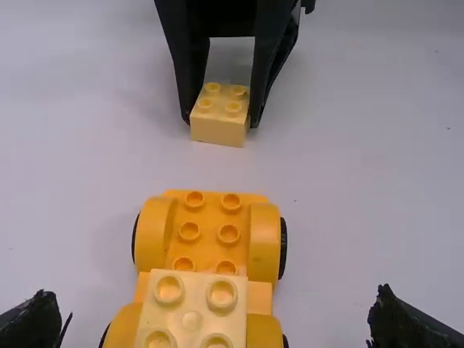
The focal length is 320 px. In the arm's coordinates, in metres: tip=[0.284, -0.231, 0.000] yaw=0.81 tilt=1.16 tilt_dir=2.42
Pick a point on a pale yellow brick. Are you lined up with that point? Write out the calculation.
Pale yellow brick: at (190, 343)
Going straight down, the gripper lands at: (213, 311)
Offset right in the picture ≈ -0.007 m
Offset up in the picture ≈ -0.009 m
Picture right, in the arm's axes = (cos(yaw), sin(yaw)) = (cos(0.81), sin(0.81)) = (0.689, 0.724)
Picture up, in the arm's axes = (-sin(yaw), cos(yaw)) = (-0.724, 0.689)
Move = offset right × picture right + offset up × picture up = -0.007 × (0.689, 0.724) + (-0.009) × (-0.724, 0.689) = (0.002, -0.011) m
New position = tip + move = (0.284, -0.231) + (0.002, -0.011) = (0.286, -0.242) m
Length of the move = √(0.002² + (-0.011)²) = 0.011 m
Lined up (within 0.02 m)? 0.011 < 0.02, so yes
